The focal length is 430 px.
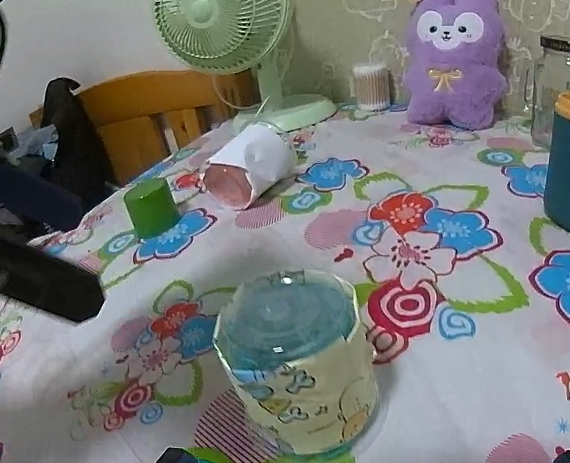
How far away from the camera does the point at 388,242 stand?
326 mm

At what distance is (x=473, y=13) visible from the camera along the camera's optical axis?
0.493 m

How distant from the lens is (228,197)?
439 millimetres

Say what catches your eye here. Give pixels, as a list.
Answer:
- glass cup (297,362)

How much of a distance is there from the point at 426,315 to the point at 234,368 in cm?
14.2

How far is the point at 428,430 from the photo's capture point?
7.21 inches

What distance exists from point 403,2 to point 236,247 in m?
0.491

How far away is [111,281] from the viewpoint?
1.270 feet

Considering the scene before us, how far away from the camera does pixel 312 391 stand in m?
0.161

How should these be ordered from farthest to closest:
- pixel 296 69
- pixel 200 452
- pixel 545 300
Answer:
pixel 296 69
pixel 545 300
pixel 200 452

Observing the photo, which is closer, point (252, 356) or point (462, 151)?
point (252, 356)

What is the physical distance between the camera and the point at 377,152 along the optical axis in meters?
0.503

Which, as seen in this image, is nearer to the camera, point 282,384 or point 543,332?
point 282,384

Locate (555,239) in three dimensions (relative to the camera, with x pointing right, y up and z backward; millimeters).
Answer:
(212, 3, -292)

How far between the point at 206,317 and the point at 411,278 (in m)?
0.149

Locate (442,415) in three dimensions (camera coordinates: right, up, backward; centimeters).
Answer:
(7.8, -9.1, -18.9)

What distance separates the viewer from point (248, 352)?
166 mm

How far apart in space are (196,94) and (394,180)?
59.4cm
